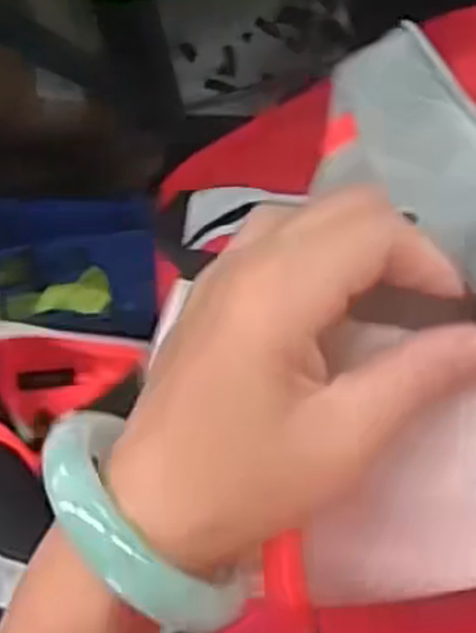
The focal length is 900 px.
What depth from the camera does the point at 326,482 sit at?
9.89 inches

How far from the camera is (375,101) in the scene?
35.7 centimetres

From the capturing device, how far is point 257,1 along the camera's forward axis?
967mm

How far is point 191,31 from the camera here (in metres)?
0.987

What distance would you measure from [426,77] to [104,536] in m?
0.204

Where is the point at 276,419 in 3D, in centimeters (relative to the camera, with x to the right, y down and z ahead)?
(1.0, 2.6, 24.3)

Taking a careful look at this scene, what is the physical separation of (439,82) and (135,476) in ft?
0.611

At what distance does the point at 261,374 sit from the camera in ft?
0.792

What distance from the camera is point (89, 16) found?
3.015ft

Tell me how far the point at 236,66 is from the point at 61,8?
0.719ft

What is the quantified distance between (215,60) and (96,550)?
82.1cm

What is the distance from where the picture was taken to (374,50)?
1.179ft

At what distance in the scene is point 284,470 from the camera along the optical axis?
245 millimetres

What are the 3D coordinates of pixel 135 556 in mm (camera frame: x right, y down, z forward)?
(-26, 61, 249)

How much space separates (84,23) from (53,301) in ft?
1.099

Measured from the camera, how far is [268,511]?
247 mm

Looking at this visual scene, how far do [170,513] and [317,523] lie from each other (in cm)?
6.6

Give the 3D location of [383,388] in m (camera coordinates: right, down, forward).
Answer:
(0.041, 0.019, 0.253)
